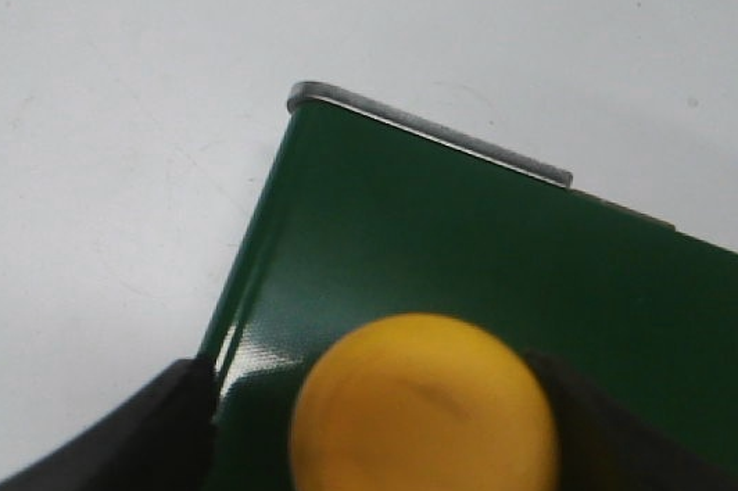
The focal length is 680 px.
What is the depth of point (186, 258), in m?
0.24
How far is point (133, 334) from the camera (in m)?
0.23
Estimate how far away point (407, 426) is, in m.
0.11
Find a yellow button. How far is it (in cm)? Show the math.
Position in the image: (423, 438)
Opposite edges: (290, 454), (558, 454)
Size in the image = 558 − 290 = 268 px
Real size ≈ 4.3 cm
Distance from the camera = focal length × real size ÷ size in the image = 680 × 4.3 ÷ 268 = 10.9 cm
